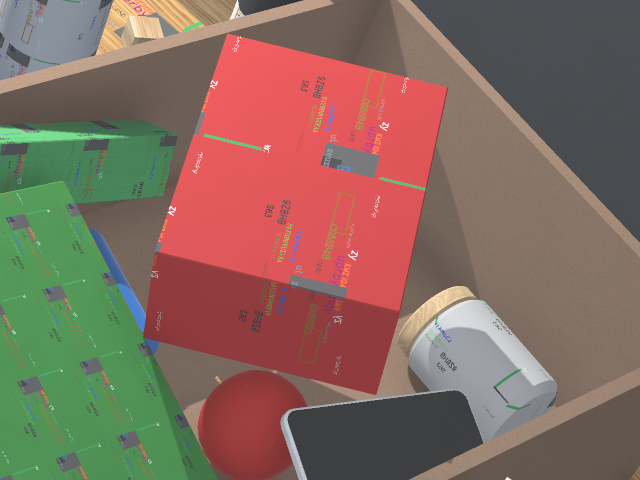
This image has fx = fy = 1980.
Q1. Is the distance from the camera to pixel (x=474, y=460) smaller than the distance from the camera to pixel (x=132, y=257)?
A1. Yep.

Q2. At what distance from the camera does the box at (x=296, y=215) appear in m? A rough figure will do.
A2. Approximately 1.3 m.

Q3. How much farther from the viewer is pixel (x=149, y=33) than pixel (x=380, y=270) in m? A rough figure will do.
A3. Something like 0.4 m.

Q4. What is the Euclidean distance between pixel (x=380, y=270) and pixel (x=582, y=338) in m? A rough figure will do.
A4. About 0.3 m apart.

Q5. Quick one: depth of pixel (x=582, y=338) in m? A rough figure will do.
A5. About 1.5 m.

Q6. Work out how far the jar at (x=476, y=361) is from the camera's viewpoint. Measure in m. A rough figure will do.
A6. 1.5 m from the camera.

